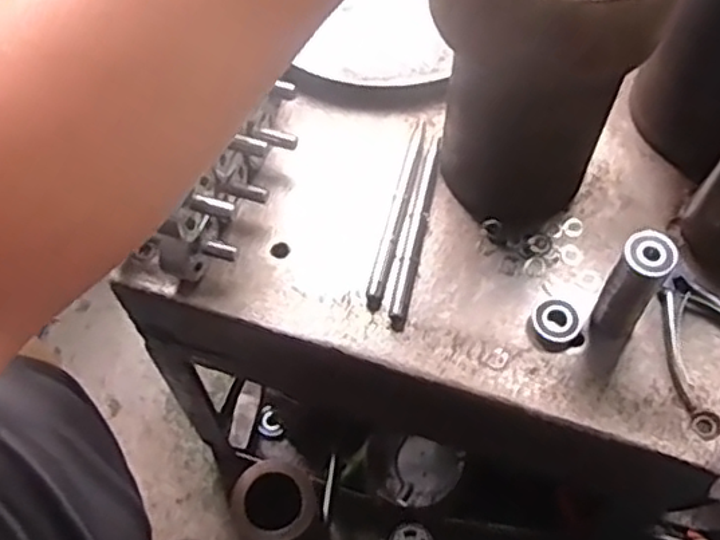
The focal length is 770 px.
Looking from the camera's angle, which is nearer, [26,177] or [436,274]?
[26,177]

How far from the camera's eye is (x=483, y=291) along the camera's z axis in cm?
56.7

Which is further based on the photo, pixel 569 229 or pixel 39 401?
pixel 569 229

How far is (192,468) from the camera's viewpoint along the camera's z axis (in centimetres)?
93.2

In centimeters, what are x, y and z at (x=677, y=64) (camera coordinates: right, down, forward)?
(23.2, -14.9, 57.2)

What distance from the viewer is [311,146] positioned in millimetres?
628

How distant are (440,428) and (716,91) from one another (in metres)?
0.497

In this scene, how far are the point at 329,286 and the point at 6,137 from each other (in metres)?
0.341

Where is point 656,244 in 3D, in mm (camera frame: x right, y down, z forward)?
(183, -15, 478)

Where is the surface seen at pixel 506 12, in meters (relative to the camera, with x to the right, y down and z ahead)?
(0.079, -0.138, 0.424)

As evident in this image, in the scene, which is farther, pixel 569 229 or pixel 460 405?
pixel 460 405

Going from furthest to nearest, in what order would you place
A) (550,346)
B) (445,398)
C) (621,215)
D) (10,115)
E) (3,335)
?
(445,398)
(621,215)
(550,346)
(3,335)
(10,115)

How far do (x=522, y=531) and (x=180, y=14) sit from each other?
75.6cm

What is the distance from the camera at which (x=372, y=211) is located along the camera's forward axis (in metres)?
0.594

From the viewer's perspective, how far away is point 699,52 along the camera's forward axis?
0.555 meters

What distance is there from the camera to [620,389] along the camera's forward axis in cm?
52.7

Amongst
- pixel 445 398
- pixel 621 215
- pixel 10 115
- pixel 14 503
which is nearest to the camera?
pixel 10 115

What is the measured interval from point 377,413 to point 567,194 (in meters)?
0.407

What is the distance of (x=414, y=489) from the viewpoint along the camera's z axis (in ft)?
2.928

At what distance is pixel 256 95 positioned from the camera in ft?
1.044

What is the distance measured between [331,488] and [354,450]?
5.6cm

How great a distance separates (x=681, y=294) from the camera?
55.1 cm
